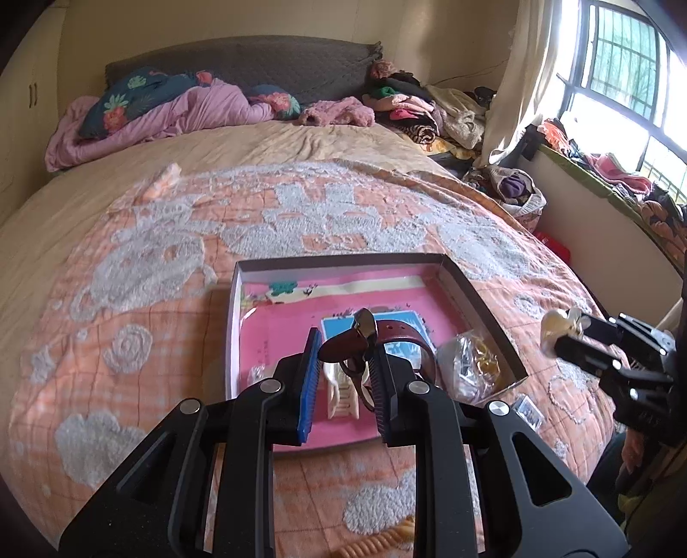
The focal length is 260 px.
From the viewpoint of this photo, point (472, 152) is 1509 millimetres away.
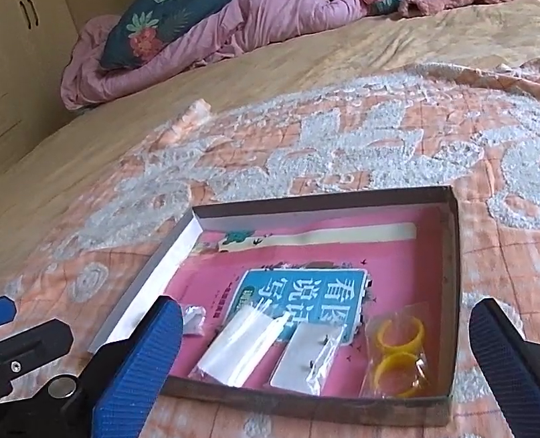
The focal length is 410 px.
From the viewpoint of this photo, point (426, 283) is 326 millimetres away.
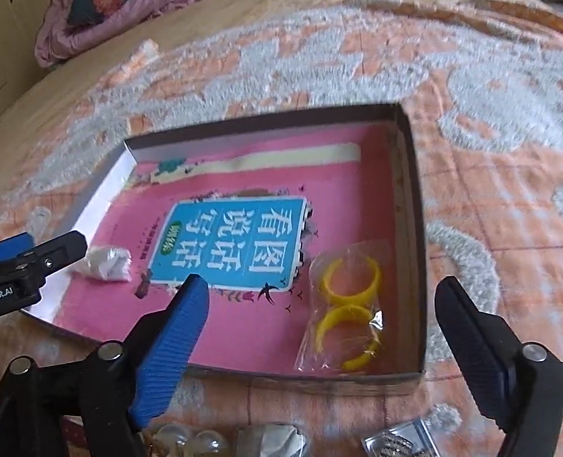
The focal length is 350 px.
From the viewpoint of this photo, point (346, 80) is 388 millimetres away.
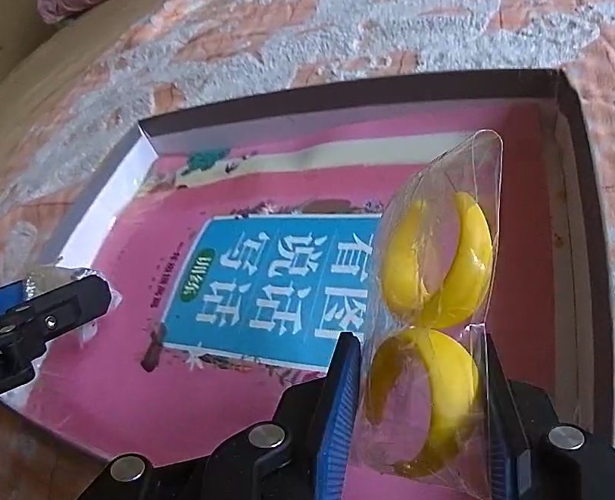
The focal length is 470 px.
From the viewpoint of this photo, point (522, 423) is 73 millimetres away.
